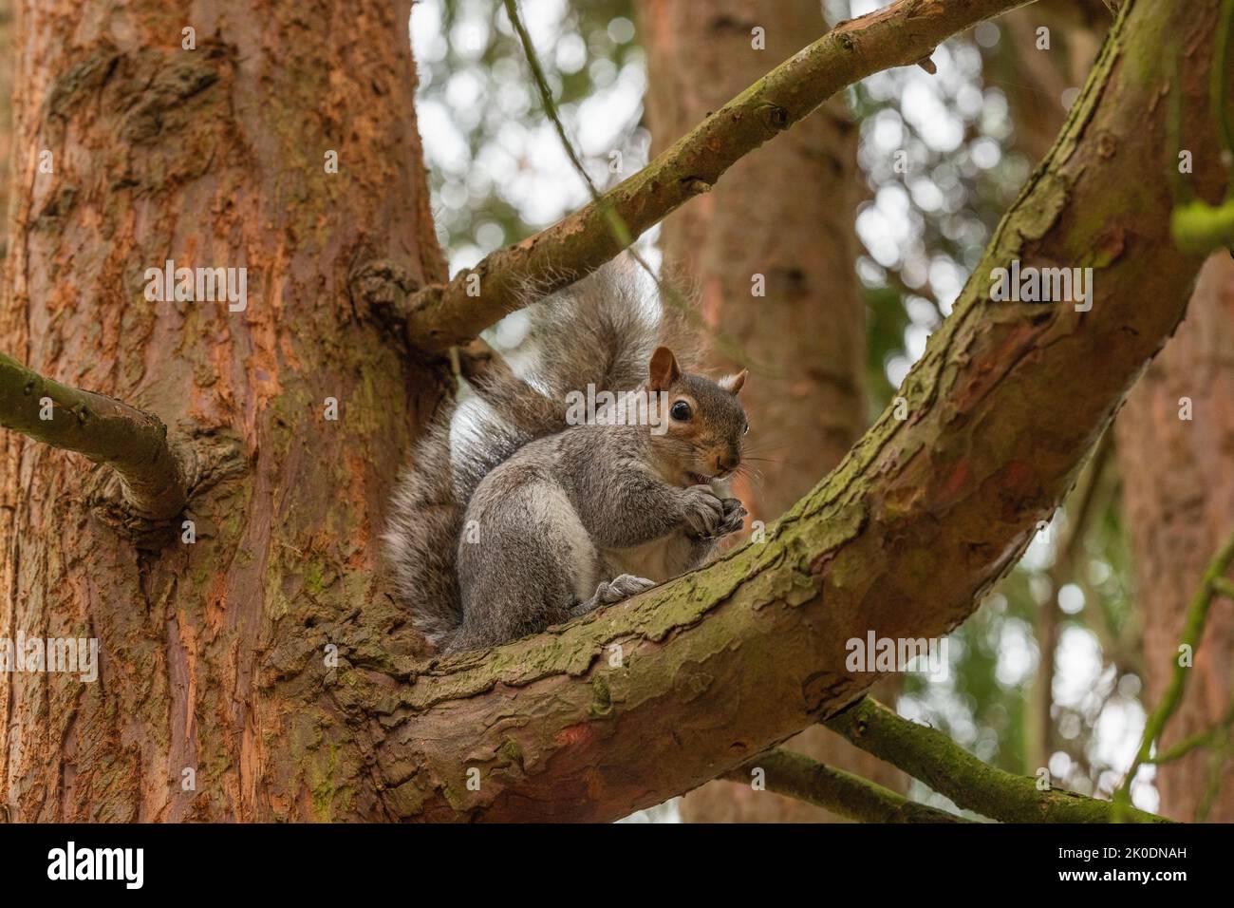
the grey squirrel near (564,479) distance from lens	112.6 centimetres.
